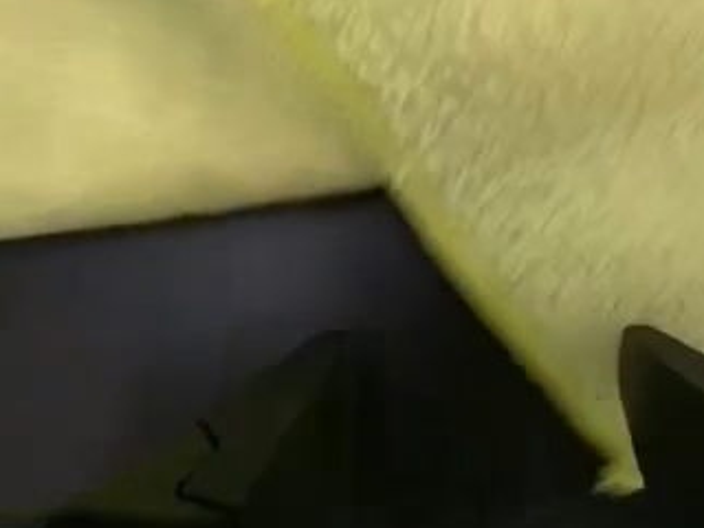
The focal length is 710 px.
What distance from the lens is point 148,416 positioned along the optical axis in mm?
126

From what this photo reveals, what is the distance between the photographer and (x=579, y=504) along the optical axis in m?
0.120

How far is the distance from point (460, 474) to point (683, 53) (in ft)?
0.265

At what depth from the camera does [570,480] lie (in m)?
0.121

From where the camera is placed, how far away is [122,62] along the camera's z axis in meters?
0.115

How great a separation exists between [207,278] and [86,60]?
40 mm

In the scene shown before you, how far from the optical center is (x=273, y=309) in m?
0.125

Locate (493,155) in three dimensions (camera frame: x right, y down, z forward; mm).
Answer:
(24, -18, 116)

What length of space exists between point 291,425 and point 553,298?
60mm

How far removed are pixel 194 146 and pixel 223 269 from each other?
2.3cm

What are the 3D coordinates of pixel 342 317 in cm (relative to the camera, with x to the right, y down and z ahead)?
(-0.1, 0.9, 12.4)

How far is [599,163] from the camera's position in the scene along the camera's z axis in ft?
0.383

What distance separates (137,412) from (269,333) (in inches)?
1.01

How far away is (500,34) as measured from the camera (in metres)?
0.111

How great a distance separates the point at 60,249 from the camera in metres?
0.128

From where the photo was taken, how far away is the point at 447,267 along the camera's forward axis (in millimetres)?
118

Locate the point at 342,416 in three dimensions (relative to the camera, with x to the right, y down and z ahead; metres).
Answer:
(-0.001, 0.020, 0.096)

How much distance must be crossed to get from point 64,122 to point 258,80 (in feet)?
0.101
